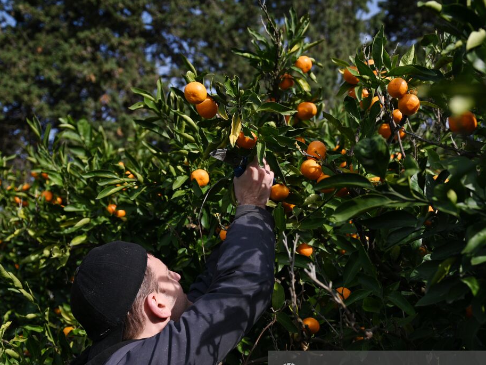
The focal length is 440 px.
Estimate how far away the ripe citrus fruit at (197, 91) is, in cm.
133.8
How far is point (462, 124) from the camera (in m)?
1.222
